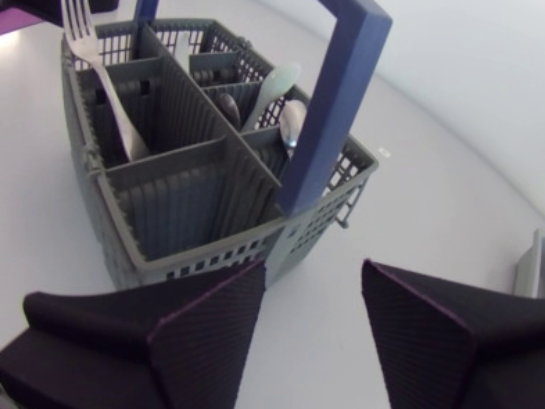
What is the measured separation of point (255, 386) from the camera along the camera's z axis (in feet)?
0.622

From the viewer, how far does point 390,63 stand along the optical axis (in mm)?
613

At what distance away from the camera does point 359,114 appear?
18.95 inches

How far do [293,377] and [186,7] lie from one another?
0.710 meters

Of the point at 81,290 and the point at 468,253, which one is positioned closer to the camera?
the point at 81,290

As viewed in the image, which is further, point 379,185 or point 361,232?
point 379,185

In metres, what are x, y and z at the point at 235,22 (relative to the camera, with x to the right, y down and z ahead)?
(-0.092, -0.386, 0.596)

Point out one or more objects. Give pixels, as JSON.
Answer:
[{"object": "fork", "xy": [94, 54]}]

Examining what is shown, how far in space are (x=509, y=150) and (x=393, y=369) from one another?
2.064 feet

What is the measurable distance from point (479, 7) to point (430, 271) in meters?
0.525

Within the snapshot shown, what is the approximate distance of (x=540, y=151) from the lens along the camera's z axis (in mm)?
458

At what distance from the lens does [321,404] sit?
0.190 meters

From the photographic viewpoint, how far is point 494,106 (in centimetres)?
49.4

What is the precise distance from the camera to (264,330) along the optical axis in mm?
219

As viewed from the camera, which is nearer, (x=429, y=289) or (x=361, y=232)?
(x=429, y=289)

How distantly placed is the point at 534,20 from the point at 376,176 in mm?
466

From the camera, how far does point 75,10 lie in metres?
0.191

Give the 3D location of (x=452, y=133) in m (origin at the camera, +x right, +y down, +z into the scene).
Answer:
(0.376, -0.147, 0.574)
